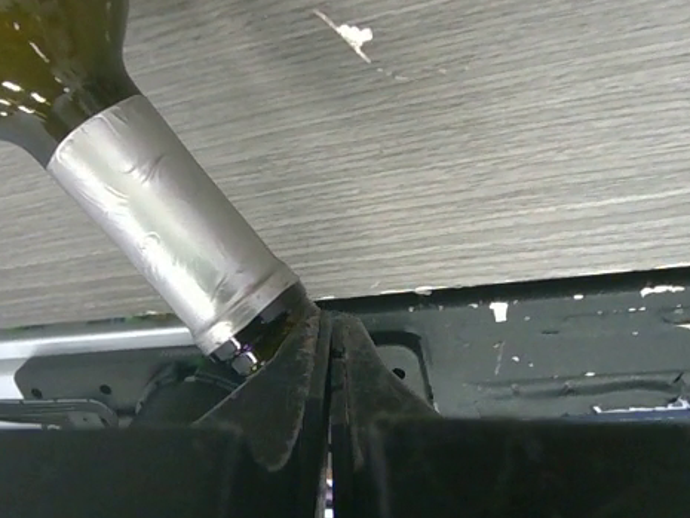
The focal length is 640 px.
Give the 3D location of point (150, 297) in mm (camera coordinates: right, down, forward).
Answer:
(-85, 17, 280)

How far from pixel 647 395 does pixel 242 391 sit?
8.32 inches

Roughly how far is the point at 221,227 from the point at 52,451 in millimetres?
113

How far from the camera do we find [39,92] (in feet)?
0.445

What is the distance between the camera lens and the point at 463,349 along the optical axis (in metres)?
0.261

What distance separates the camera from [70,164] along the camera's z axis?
14.0 centimetres

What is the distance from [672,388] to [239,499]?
0.253 m

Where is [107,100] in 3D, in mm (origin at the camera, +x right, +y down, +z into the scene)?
(-53, -35, 141)

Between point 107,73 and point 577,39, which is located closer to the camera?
point 107,73

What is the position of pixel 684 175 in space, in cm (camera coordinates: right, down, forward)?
(11.1, -2.7, 21.0)

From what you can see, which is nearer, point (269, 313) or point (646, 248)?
point (269, 313)

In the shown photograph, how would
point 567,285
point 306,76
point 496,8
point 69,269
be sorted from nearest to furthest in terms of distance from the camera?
point 496,8
point 306,76
point 567,285
point 69,269

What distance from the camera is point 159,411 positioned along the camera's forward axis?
0.863 ft

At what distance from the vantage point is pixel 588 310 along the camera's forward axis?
24.1 centimetres

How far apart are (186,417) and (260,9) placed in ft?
0.516

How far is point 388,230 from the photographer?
0.241 meters

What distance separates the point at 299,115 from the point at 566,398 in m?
0.156

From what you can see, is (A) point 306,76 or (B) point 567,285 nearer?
(A) point 306,76

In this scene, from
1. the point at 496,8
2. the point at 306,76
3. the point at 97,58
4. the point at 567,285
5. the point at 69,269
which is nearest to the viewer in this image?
the point at 97,58

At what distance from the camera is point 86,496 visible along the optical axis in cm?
3.2

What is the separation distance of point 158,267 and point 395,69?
110mm

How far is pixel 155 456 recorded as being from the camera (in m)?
0.033

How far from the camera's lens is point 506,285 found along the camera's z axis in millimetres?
245
